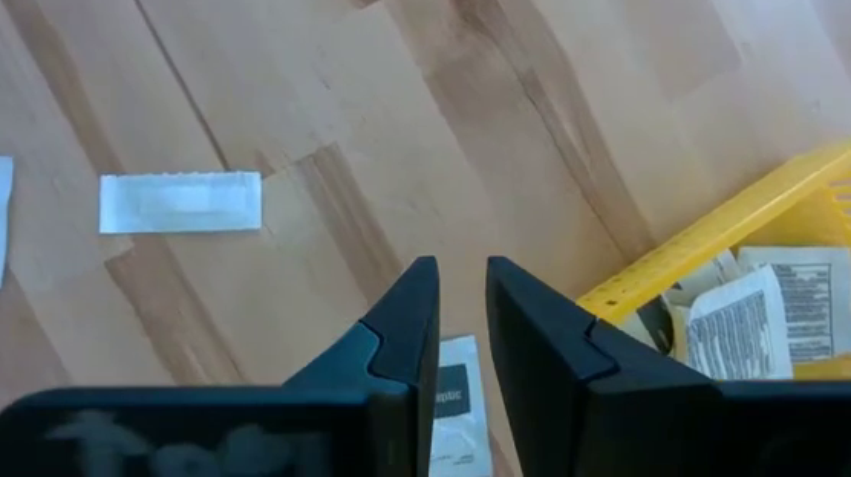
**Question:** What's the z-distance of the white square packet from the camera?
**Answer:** 20.1 centimeters.

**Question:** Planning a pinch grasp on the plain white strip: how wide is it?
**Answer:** 2.3 centimeters.

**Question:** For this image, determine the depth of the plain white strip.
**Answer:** 19.4 centimeters.

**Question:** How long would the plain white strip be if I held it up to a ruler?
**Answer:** 6.1 centimeters.

